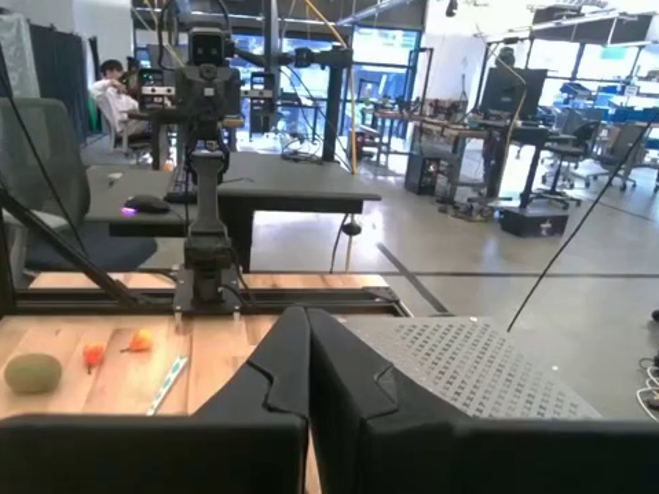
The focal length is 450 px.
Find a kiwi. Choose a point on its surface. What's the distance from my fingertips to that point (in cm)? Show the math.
Where the fingertips would meet: pixel (311, 325), depth ≈ 10.9 cm
Kiwi: pixel (32, 376), depth ≈ 59.5 cm
Forward = object depth - fingertip depth = 59.5 - 10.9 = 48.6 cm
Right of the fingertips ≈ -32.5 cm
Down from the fingertips ≈ 15.2 cm
Straight-line distance = √(forward² + right² + down²) = √(48.6² + (-32.5)² + 15.2²) = 60.4 cm
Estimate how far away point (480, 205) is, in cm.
453.6
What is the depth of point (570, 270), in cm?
344.4
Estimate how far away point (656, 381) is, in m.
2.126
